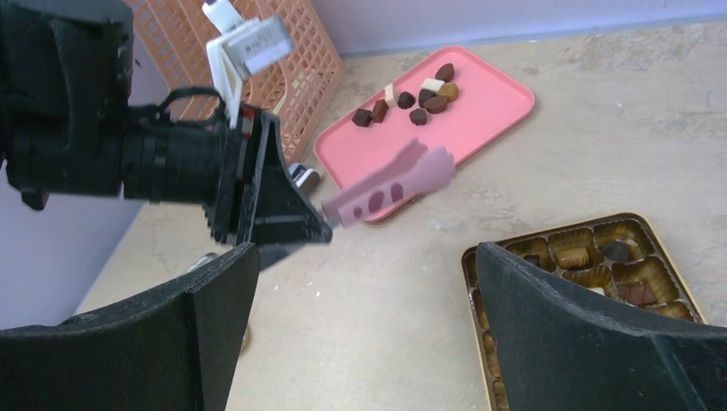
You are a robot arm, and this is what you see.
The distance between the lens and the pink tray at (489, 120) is 53.5 cm.
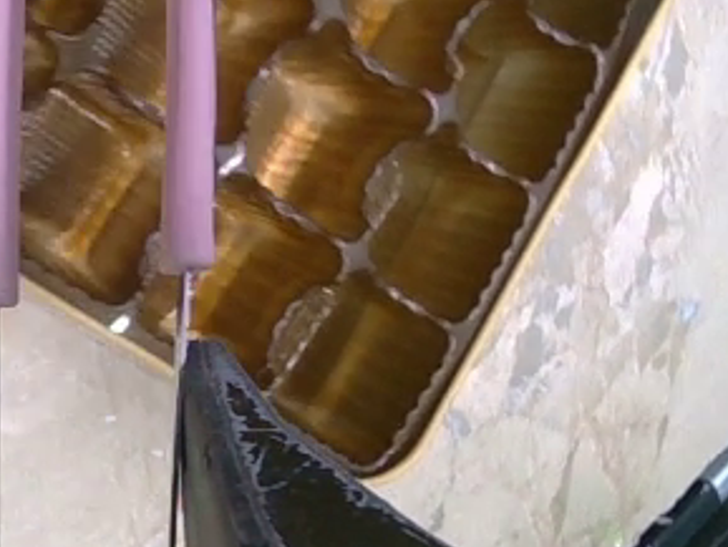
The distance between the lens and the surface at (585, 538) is 41.9 cm.
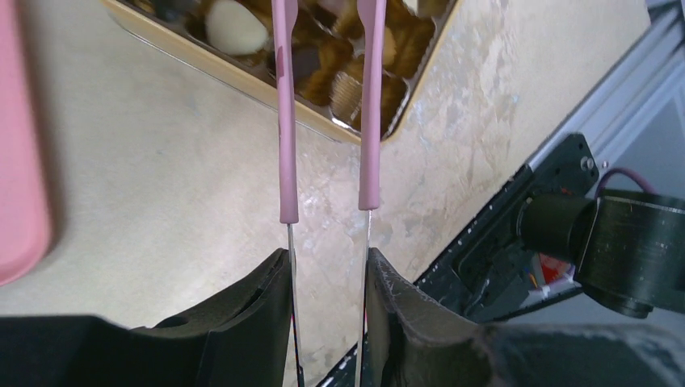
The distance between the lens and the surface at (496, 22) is 30.5 cm.
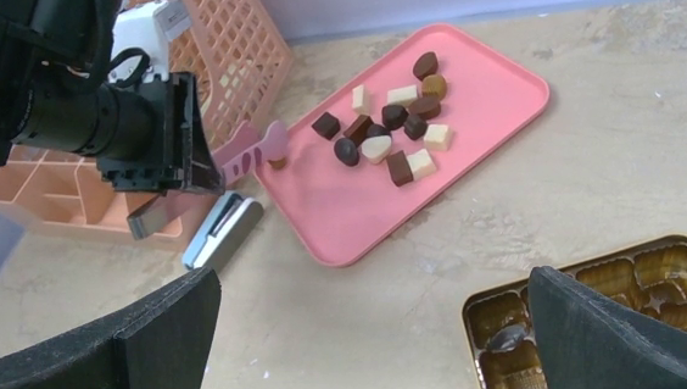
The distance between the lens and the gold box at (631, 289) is 37.5 cm.
